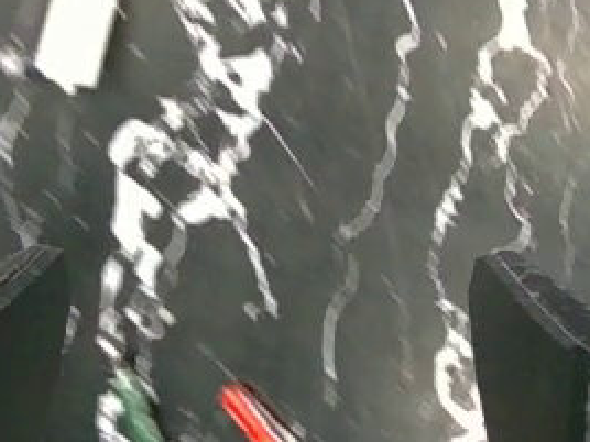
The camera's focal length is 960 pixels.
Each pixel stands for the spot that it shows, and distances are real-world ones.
Between the point at (53, 67) and the point at (23, 379), the distance is 0.262 m.
The camera is separated from the point at (1, 108) by 0.392 m.
The straight-line distance between the point at (166, 194) and the point at (1, 108) is 0.083 m.
Between the point at (234, 313) and the point at (507, 124), the distance is 0.123 m.
The point at (53, 67) has a depth from the camera of 0.373 m.
In this photo, of the point at (234, 313) and the point at (23, 379), the one closer to the camera is the point at (23, 379).
